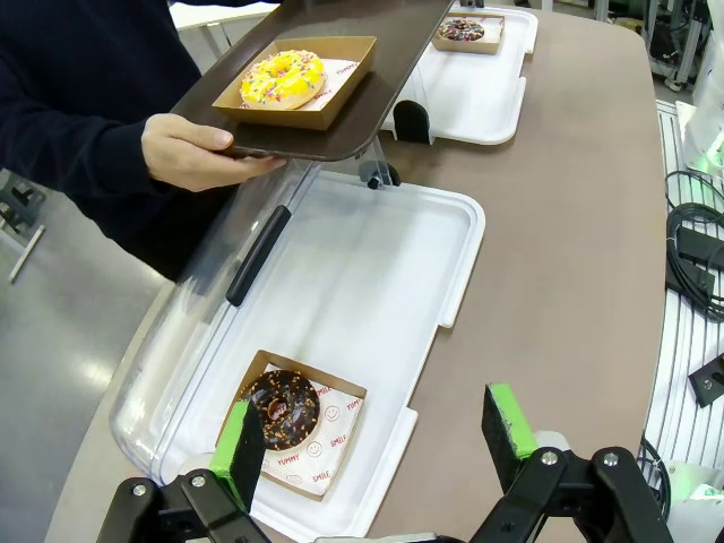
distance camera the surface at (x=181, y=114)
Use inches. 17.1 inches
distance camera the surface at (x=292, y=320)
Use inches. 20.0 inches
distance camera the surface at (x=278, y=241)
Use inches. 22.6 inches
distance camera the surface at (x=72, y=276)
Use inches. 77.9 inches
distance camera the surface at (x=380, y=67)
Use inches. 15.4 inches
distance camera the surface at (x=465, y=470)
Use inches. 15.2 inches
